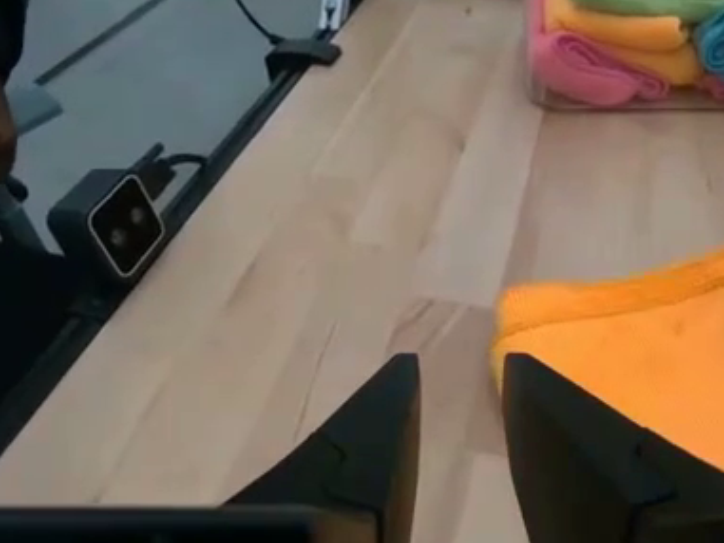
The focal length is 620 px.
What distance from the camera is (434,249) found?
34.0 cm

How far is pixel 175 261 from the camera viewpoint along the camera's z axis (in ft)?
1.176

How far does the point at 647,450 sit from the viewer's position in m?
0.068

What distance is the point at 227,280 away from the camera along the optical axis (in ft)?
1.126

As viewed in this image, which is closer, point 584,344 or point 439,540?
point 439,540

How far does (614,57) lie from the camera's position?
388mm

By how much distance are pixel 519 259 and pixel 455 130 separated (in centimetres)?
13.2

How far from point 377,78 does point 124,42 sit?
1968 millimetres

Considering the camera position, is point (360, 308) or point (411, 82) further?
point (411, 82)

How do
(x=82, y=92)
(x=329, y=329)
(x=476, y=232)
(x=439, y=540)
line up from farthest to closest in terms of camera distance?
1. (x=82, y=92)
2. (x=476, y=232)
3. (x=329, y=329)
4. (x=439, y=540)

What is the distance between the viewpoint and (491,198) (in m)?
0.365

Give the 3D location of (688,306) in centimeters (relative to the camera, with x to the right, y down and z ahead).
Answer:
(15.7, 1.7, 28.4)

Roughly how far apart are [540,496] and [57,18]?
292.1 centimetres

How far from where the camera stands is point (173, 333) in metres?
0.320

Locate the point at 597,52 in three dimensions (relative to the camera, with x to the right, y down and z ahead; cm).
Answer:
(15.3, -14.2, 38.8)

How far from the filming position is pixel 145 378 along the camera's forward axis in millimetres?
302

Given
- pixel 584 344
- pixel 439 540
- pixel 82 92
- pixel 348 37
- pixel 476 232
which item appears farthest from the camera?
pixel 82 92

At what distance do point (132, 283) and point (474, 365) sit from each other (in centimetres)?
18.9

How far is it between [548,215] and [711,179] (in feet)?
0.344

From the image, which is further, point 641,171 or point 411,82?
point 411,82

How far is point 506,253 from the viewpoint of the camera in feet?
1.085

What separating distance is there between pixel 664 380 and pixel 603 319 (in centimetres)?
3.8

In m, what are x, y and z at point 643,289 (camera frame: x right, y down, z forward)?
(0.135, 0.009, 0.287)
